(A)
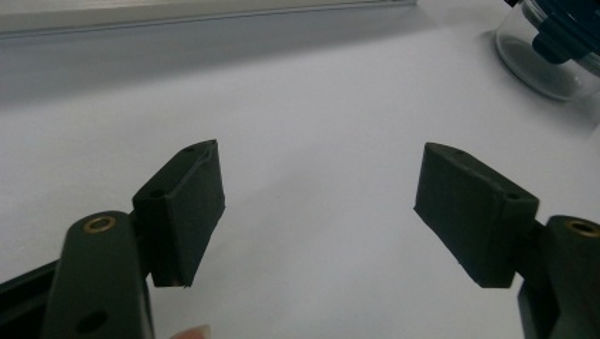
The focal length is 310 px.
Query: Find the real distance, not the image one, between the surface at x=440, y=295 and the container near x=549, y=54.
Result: 11 in
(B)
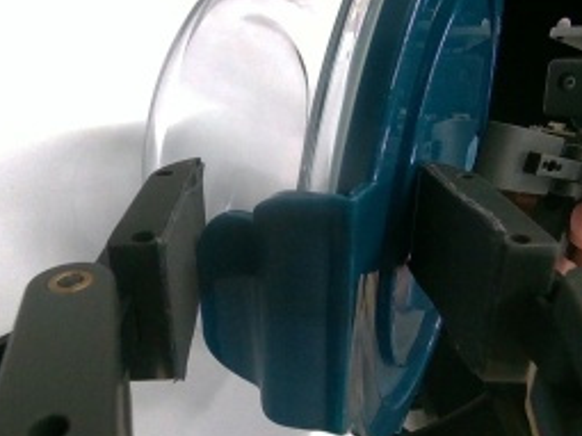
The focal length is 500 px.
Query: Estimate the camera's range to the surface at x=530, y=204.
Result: 10 in
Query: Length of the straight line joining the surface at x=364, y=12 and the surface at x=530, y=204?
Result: 7 in
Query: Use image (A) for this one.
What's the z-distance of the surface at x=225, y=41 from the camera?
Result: 8 in
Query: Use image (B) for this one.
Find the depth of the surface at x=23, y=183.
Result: 6 in
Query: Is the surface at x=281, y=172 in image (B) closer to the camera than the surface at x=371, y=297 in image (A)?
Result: Yes
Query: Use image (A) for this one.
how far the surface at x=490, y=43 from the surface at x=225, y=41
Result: 13 in
